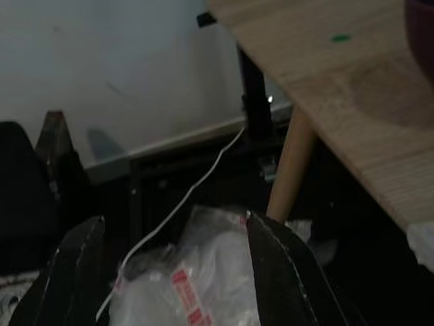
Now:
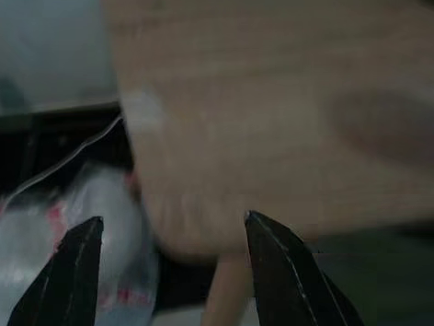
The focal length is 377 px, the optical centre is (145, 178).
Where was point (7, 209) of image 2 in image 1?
[128, 276]
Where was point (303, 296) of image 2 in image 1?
on the gripper
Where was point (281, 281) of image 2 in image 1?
on the gripper
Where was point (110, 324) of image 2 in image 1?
out of view
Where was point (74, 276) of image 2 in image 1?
on the gripper
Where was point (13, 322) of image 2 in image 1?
on the gripper
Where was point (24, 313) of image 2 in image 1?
on the gripper
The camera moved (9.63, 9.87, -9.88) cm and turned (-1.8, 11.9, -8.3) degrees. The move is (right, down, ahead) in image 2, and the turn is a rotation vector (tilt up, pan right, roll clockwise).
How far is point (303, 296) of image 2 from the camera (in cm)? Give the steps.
In image 1: it moves with the camera, so can't triangulate
Estimated depth ≈ 7.6 cm
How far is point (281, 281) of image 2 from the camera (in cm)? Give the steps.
In image 1: it moves with the camera, so can't triangulate
Estimated depth ≈ 8.6 cm
